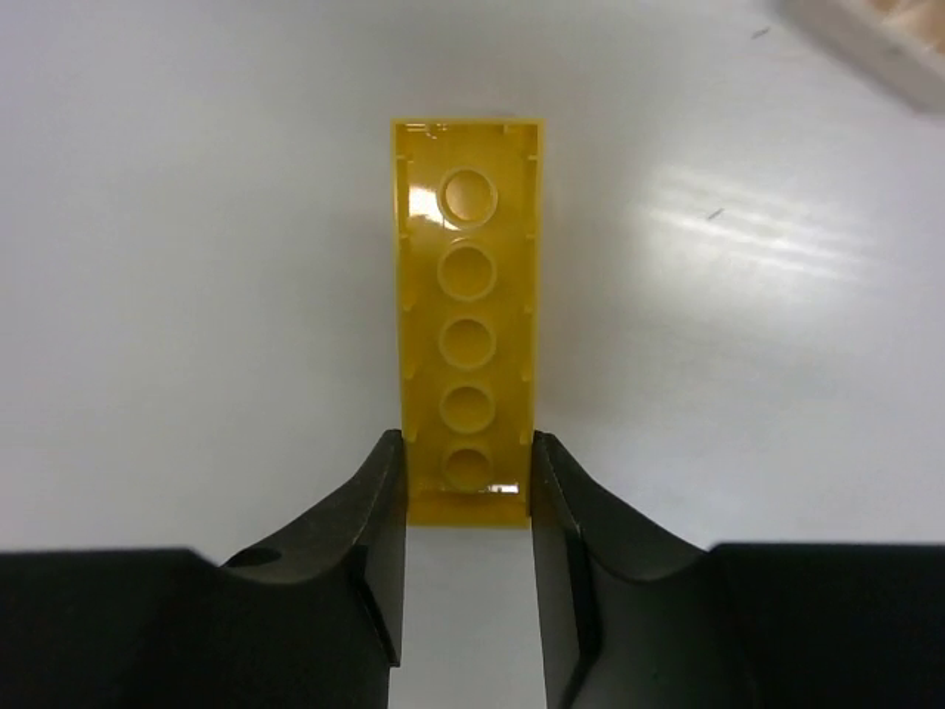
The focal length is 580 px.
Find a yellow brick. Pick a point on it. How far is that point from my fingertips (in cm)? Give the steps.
Where the fingertips would meet: at (472, 446), depth ≈ 14.9 cm
Yellow brick: at (467, 318), depth ≈ 12.7 cm
Forward = object depth - fingertip depth = 12.7 - 14.9 = -2.2 cm
Right of the fingertips ≈ -0.1 cm
Down from the fingertips ≈ -3.1 cm
Total distance = sqrt(forward^2 + right^2 + down^2) = sqrt((-2.2)^2 + (-0.1)^2 + (-3.1)^2) = 3.8 cm
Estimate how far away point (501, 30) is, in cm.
13.4
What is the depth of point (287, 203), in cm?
15.5
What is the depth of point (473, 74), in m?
0.138
